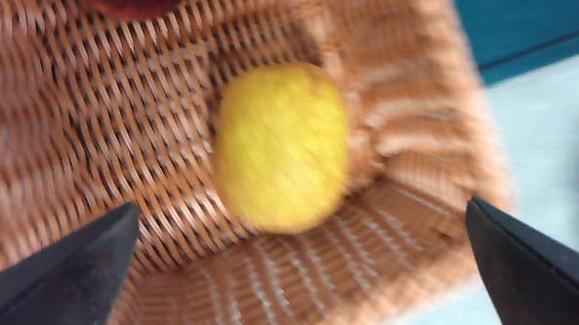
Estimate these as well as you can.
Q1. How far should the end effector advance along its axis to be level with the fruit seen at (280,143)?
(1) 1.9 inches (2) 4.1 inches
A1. (1)

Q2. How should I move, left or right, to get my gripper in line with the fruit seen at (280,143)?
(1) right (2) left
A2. (2)

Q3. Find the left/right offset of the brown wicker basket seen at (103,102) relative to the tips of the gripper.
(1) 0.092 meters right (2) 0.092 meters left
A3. (2)

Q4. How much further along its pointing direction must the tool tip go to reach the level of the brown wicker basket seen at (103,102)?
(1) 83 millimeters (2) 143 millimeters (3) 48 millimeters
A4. (1)

